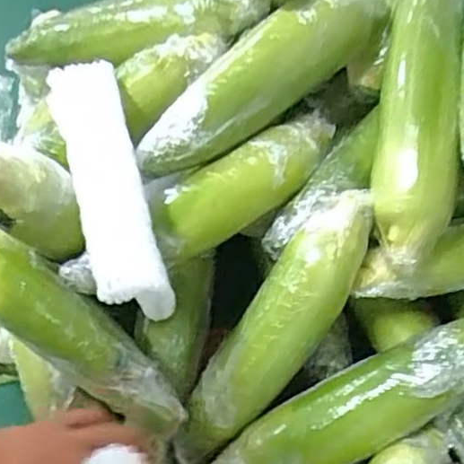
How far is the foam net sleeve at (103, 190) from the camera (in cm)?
44.9
